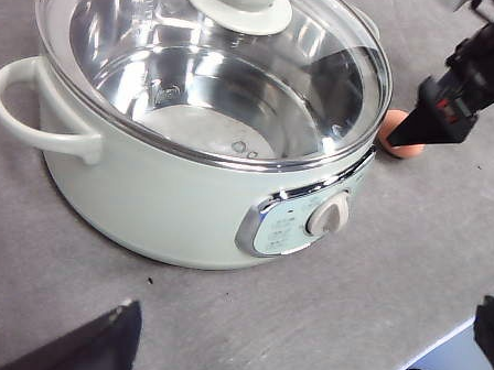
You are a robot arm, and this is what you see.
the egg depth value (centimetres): 52.5
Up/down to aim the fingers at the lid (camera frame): up
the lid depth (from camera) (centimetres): 44.5
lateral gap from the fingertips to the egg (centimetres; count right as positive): +9.0
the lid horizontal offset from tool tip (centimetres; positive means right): -6.1
